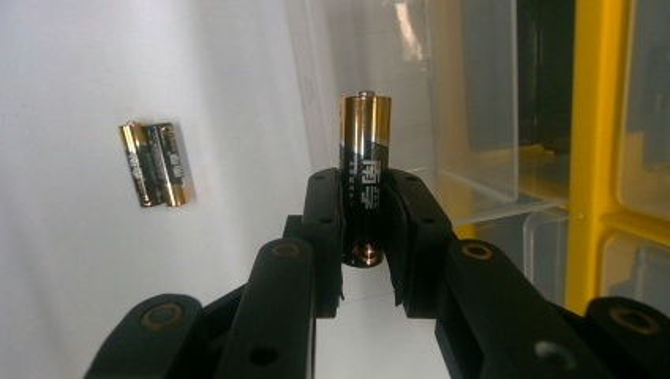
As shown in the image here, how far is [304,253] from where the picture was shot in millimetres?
70

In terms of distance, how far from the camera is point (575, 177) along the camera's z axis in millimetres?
127

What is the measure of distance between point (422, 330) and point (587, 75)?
0.218m

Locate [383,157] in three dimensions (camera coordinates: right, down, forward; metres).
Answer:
(0.015, -0.010, 0.106)

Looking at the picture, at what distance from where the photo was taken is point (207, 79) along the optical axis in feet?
0.667

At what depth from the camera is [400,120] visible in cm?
22.8

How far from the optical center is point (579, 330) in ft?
0.201

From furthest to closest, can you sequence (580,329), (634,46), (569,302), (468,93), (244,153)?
(244,153) → (468,93) → (569,302) → (634,46) → (580,329)

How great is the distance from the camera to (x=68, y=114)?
19.5 centimetres

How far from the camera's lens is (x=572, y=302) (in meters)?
0.139

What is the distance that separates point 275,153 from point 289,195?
2.9cm

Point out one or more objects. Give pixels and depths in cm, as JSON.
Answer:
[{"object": "white table", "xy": [95, 261], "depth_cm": 21.7}, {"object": "black-and-gold battery", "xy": [364, 155], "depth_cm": 10.3}]

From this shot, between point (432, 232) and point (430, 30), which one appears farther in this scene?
point (430, 30)

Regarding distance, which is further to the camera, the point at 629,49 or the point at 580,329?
the point at 629,49

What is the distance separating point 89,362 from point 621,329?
0.964 ft

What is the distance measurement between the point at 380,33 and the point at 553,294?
0.559ft

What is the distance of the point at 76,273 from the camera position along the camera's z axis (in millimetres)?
217

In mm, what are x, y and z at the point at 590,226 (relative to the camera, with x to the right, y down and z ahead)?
(94, 14, 125)
